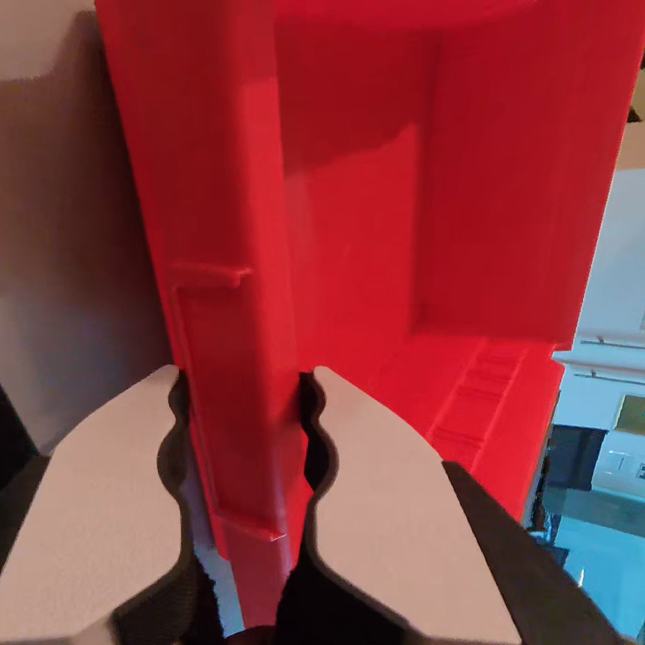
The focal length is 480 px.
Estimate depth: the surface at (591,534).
around 495.2 cm
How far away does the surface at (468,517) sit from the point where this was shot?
around 8.1 cm
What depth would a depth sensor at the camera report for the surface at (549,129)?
around 32.8 cm
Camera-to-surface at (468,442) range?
around 25.4 cm
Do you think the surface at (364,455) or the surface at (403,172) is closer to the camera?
the surface at (364,455)
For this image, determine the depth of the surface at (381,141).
around 27.4 cm
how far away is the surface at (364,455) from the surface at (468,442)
around 17.7 cm
